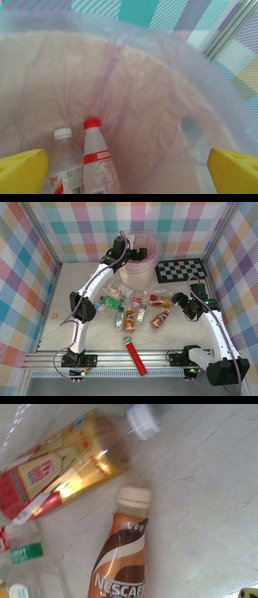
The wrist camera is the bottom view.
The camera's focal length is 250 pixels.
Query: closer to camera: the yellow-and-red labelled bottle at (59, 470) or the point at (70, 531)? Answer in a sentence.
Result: For the yellow-and-red labelled bottle at (59, 470) versus the point at (70, 531), closer to the camera is the yellow-and-red labelled bottle at (59, 470).
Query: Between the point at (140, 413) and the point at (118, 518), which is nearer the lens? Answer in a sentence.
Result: Between the point at (118, 518) and the point at (140, 413), the one that comes first in depth is the point at (140, 413).
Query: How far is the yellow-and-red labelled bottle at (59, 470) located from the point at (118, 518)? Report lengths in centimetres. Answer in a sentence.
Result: The Euclidean distance from the yellow-and-red labelled bottle at (59, 470) to the point at (118, 518) measures 7.1 cm.
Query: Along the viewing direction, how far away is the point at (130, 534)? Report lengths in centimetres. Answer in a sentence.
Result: From where the picture was taken, the point at (130, 534) is about 23.2 cm away.
